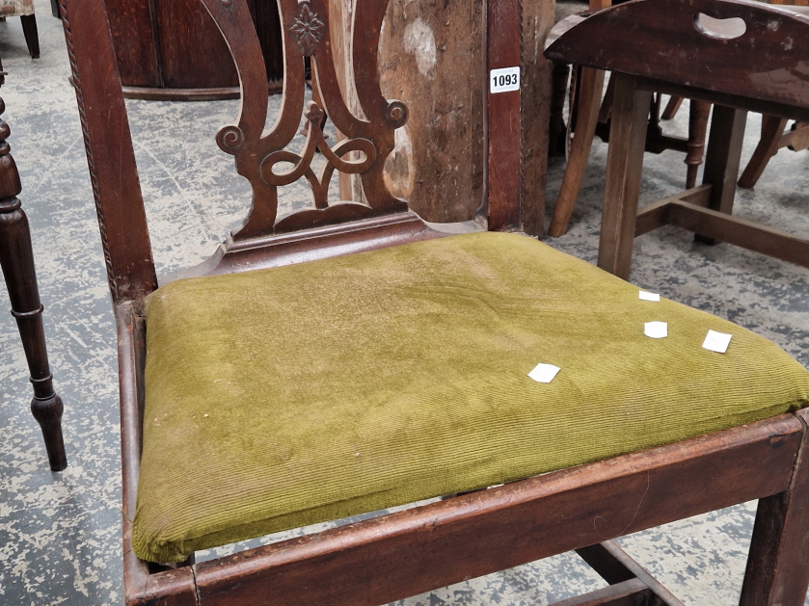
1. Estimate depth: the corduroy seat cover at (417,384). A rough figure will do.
Roughly 77 cm
